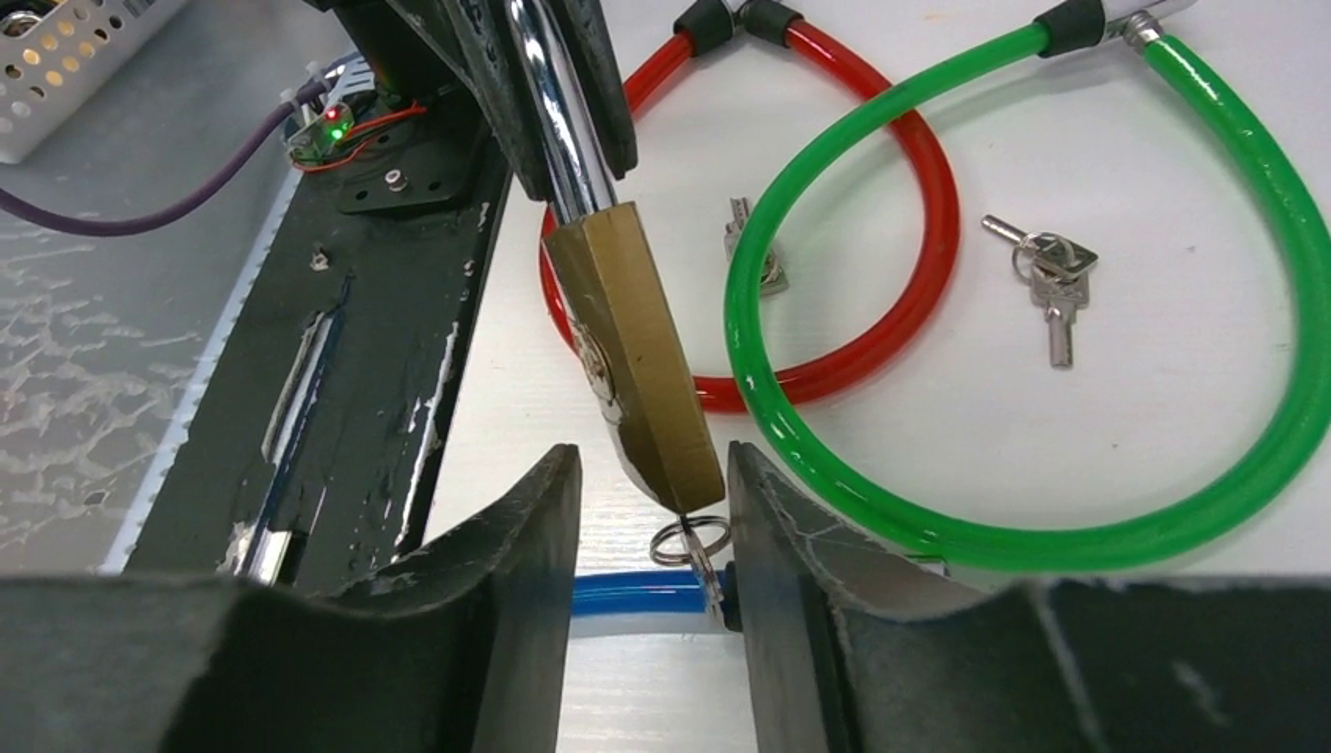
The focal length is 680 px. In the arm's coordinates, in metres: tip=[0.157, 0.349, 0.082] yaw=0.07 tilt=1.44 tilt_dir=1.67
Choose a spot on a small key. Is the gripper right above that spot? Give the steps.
Small key: at (1060, 297)
Where the gripper would land: (655, 455)
Offset right in the image ≈ 0.127 m
Offset up in the image ≈ 0.079 m
Image right, in the arm's axes = (cos(yaw), sin(yaw)) = (cos(0.07), sin(0.07)) = (0.998, 0.070)
Image up, in the arm's axes = (-sin(yaw), cos(yaw)) = (-0.070, 0.998)
Move = offset right * image right + offset up * image up = 0.127 * (0.998, 0.070) + 0.079 * (-0.070, 0.998) = (0.121, 0.088) m
Target = tip + move = (0.157, 0.349) + (0.121, 0.088) = (0.278, 0.437) m
Distance to move = sqrt(0.121^2 + 0.088^2) = 0.150 m
Lined up (within 0.02 m)? 0.150 >= 0.02, so no
